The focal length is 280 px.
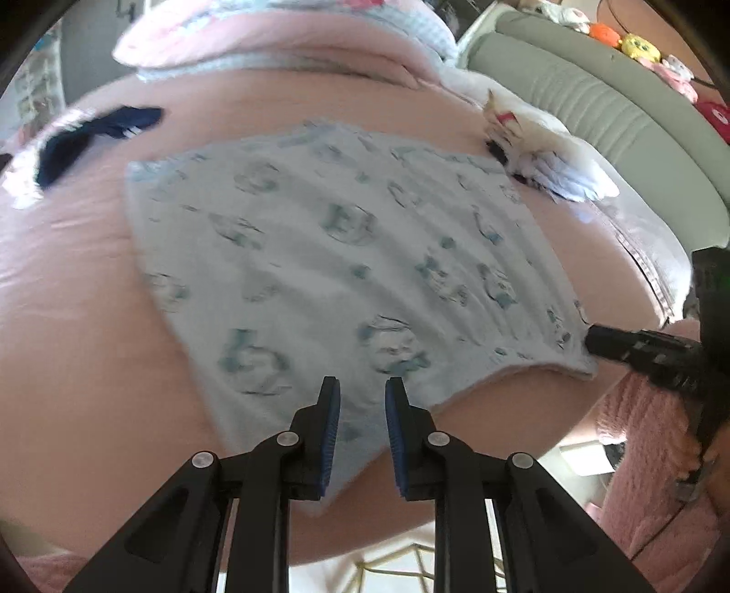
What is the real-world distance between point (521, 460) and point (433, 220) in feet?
0.671

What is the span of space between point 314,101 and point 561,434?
1.921ft

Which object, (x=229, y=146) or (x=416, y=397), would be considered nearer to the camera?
(x=416, y=397)

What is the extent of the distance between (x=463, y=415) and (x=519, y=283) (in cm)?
12.6

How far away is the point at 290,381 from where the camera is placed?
0.140 metres

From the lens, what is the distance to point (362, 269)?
0.180 m

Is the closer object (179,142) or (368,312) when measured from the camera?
(368,312)

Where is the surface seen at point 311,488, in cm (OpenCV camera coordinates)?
(-1.3, 4.9, 6.6)

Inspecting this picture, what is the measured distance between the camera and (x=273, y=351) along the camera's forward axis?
5.77 inches

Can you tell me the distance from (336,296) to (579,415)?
0.223m

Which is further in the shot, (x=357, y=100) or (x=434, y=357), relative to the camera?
(x=357, y=100)

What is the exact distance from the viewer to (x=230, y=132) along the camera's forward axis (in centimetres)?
29.9

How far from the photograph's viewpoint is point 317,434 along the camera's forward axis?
84 mm

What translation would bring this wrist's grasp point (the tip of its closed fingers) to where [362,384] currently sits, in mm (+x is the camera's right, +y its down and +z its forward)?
(1, 4, 17)

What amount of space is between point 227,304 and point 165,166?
23.5 cm

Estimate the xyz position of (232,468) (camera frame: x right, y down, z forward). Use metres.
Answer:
(-0.038, 0.047, 0.068)

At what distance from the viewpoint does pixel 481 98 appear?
697 mm

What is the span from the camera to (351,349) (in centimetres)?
15.6

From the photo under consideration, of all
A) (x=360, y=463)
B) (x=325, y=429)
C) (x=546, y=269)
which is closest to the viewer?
(x=325, y=429)

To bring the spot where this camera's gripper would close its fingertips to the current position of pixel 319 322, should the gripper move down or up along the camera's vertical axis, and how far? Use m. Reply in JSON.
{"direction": "up", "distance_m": 0.029}

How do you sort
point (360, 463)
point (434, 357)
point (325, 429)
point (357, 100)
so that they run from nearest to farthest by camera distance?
point (325, 429) → point (360, 463) → point (434, 357) → point (357, 100)

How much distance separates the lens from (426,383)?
0.155 metres

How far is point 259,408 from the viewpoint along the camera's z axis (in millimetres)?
129

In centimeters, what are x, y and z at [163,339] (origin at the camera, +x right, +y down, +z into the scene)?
(-12.7, 1.8, 15.0)

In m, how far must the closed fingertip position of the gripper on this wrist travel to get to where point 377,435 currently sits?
0.030

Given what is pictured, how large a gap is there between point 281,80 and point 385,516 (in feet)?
2.529

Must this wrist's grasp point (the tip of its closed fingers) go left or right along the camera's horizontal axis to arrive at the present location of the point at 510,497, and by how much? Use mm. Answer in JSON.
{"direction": "right", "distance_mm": 42}
